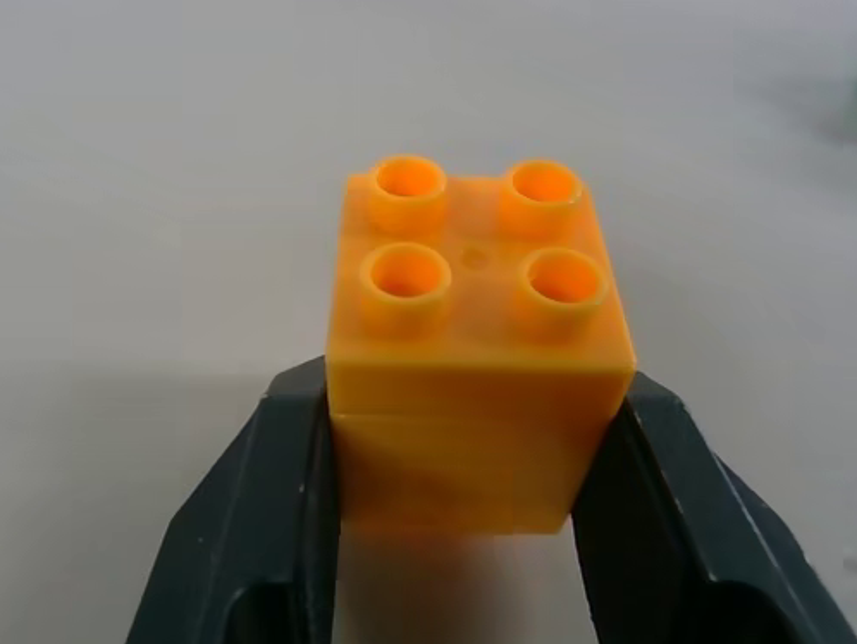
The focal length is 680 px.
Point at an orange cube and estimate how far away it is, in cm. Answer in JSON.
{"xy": [480, 359], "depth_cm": 7.1}
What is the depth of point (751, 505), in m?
0.064
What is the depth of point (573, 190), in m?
0.083
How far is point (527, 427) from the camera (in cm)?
7.7
